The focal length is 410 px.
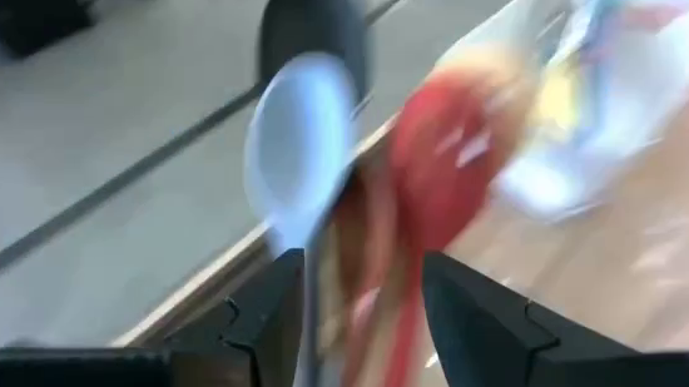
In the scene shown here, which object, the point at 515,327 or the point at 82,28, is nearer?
the point at 515,327

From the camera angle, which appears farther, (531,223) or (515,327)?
(531,223)

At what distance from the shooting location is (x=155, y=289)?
49.96 inches

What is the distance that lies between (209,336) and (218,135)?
1667 mm

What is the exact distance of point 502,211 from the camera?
0.30m

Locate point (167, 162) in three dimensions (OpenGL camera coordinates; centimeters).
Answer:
(-70.2, 12.3, -157.3)

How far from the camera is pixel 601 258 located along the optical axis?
273 millimetres

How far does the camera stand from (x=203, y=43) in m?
2.00

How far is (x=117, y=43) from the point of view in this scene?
6.813ft

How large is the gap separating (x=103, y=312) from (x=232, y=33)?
144.0 cm

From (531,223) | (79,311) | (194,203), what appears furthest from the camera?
(194,203)

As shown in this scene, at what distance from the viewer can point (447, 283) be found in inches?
3.46

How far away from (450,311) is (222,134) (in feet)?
5.43

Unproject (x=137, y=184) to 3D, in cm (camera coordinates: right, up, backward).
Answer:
(-79.7, 3.3, -152.1)

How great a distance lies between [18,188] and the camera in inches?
60.96

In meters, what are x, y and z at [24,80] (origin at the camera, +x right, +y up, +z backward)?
(-1.610, 0.567, -1.956)

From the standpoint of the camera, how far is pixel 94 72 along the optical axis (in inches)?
76.64

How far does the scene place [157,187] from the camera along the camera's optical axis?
1.51 metres

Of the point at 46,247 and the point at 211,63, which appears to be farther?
the point at 211,63

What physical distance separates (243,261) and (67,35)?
251.3 centimetres

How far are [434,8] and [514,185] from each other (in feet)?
6.57

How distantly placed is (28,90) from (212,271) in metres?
2.26

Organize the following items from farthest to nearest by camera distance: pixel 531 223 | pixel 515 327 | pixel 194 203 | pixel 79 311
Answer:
1. pixel 194 203
2. pixel 79 311
3. pixel 531 223
4. pixel 515 327
